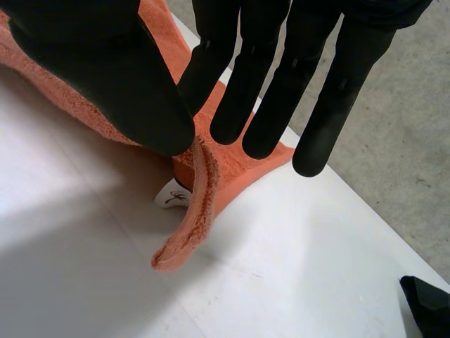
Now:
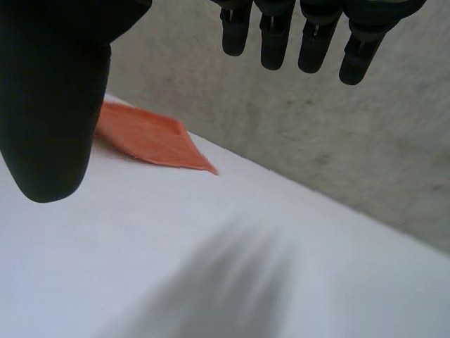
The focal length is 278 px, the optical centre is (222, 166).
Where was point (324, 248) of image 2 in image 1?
[311, 188]
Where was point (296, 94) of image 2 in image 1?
[333, 53]
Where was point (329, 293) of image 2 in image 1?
[307, 215]
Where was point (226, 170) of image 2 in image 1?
hidden
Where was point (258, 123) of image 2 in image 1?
hidden
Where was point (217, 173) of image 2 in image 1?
hidden
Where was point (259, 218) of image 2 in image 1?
hidden
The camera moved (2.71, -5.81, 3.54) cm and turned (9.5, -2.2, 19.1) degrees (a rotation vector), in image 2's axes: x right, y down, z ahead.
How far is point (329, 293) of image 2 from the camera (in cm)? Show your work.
Match in image 1: (307, 215)
Lens distortion: small
Corrected for the turn = (307, 215) rotated by (-9.5, 2.2, -19.1) degrees = (342, 230)
Parallax in y = 230 - 293 = -63 px
Pixels from centre = 230 - 166 = 64 px
Depth = (focal length × move down - pixels from centre × move ahead) / parallax = (278 × (-5.81) - 64 × 3.54) / (-63) = (-1615.18 - 226.56) / (-63) = -1841.74 / (-63) = 29.2 cm
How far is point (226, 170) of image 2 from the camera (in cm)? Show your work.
Match in image 1: hidden, so can't triangulate
Depth ≈ 52.5 cm
